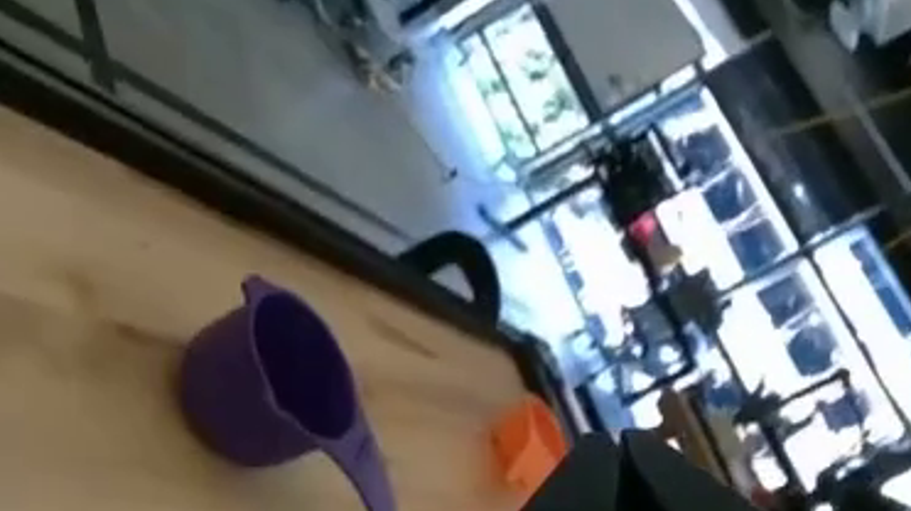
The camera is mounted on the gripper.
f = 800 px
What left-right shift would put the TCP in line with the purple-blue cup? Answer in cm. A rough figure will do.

left: 12

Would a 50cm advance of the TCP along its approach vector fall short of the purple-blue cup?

no

